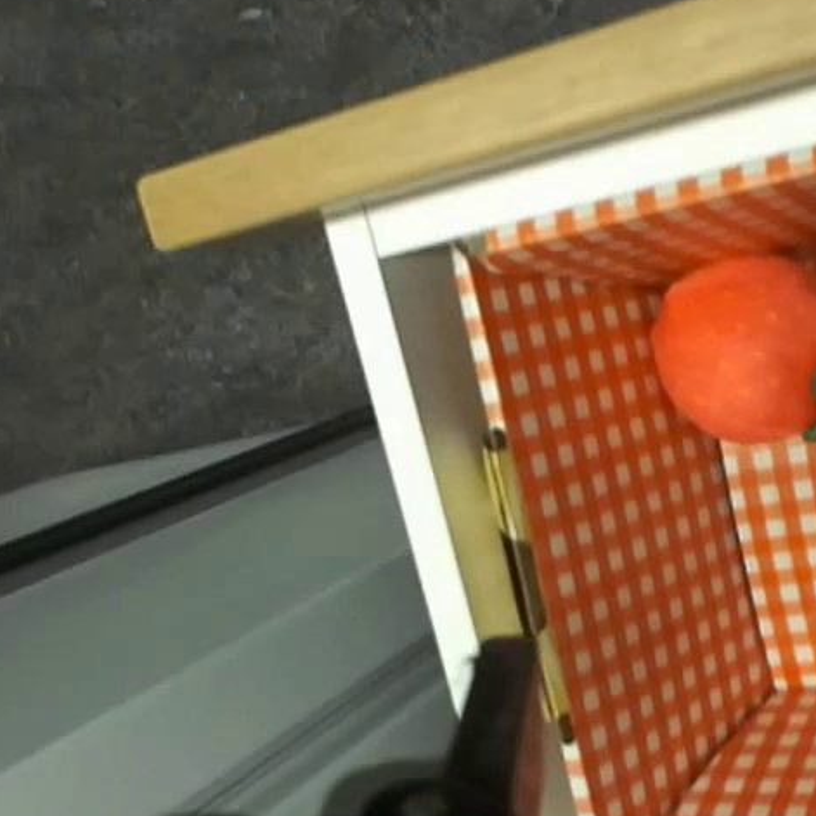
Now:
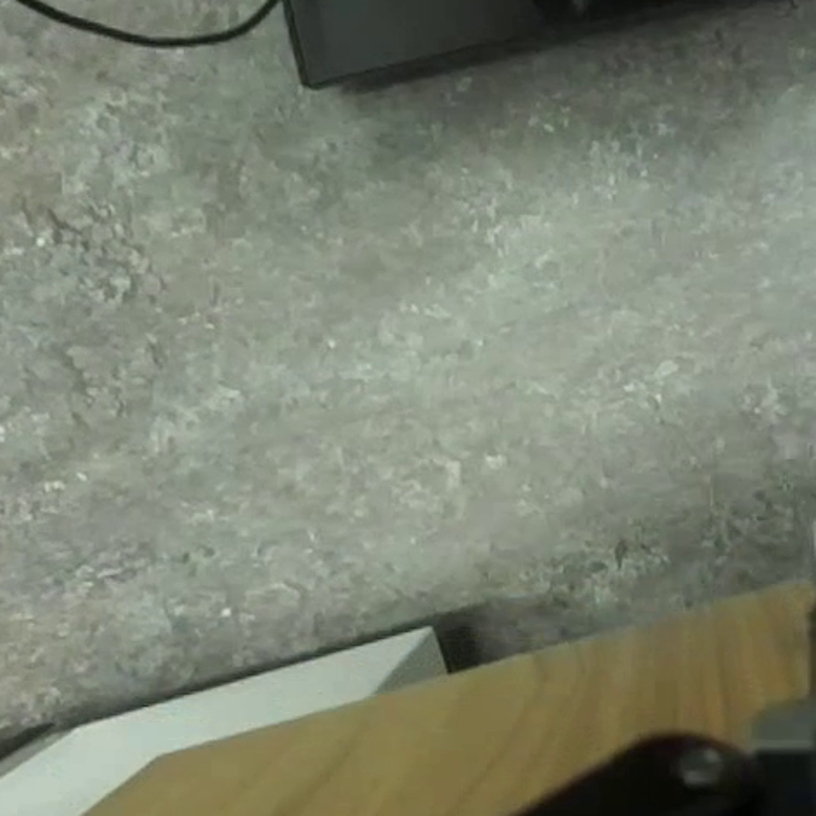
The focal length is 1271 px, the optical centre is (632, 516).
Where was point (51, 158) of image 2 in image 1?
out of view
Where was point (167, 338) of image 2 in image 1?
hidden
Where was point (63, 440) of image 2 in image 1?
hidden
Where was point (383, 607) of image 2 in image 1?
hidden
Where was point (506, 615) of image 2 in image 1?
out of view
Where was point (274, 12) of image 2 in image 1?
out of view
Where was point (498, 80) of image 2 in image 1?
out of view
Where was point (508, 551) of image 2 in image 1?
out of view
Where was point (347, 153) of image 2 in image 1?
out of view
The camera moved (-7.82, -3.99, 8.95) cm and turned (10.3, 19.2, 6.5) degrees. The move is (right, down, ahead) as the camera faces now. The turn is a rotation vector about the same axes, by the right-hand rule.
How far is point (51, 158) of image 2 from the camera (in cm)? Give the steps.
Match in image 1: out of view, so can't triangulate
Depth ~ 100.2 cm
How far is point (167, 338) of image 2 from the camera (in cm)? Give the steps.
Match in image 1: hidden, so can't triangulate
Depth ~ 101.4 cm
